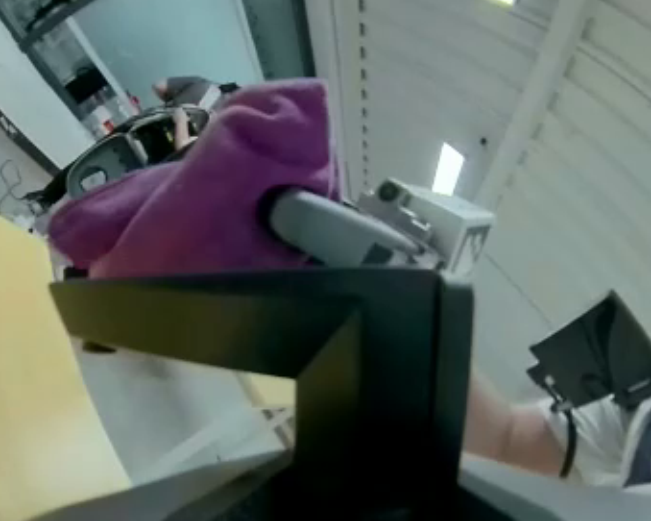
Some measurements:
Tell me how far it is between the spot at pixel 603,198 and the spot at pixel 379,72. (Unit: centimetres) 211.0 cm
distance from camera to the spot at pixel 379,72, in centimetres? Looks like 249.0 cm.
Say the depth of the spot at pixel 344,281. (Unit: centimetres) Around 7.5 cm.
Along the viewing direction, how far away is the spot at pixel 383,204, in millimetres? I'd estimate 225 mm.
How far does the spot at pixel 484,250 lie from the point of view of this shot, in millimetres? About 2512 mm from the camera.
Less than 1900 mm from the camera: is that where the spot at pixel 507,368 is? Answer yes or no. No.
